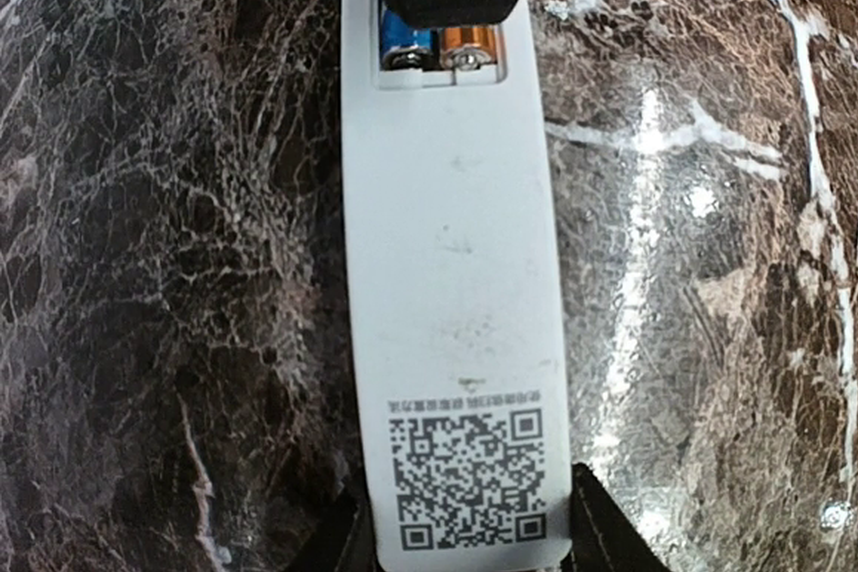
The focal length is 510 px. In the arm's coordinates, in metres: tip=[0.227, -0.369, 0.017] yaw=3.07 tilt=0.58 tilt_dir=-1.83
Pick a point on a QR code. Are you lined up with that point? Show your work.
QR code: pixel (469, 470)
Where the gripper would land: (473, 489)
Gap right in the image ≈ -0.003 m
Gap up in the image ≈ 0.011 m
Image right, in the arm's axes = (cos(yaw), sin(yaw)) = (cos(3.07), sin(3.07)) = (-0.997, 0.072)
Image up, in the arm's axes = (-sin(yaw), cos(yaw)) = (-0.072, -0.997)
Move = gap right * image right + gap up * image up = -0.003 * (-0.997, 0.072) + 0.011 * (-0.072, -0.997) = (0.002, -0.011) m
Goal = tip + move = (0.227, -0.369) + (0.002, -0.011) = (0.229, -0.380) m
Distance to move = sqrt(0.002^2 + (-0.011)^2) = 0.011 m
Lined up (within 0.02 m)? 0.011 < 0.02, so yes
